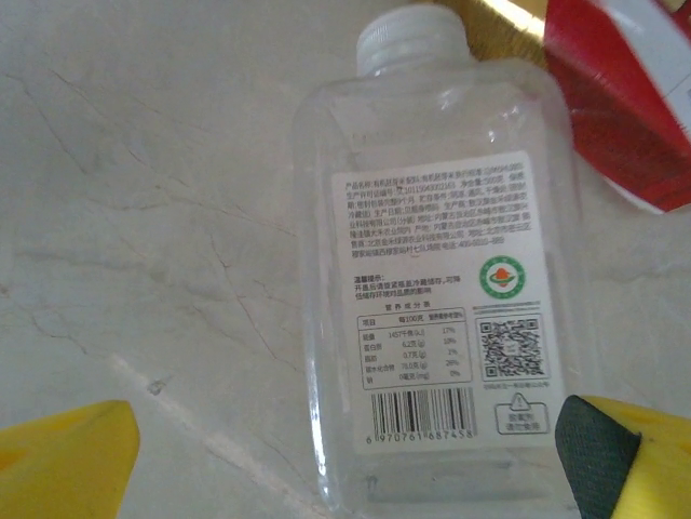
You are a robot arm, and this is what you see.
the white label at pixel <451, 354> distance (gripper tips) - 4.3 centimetres.
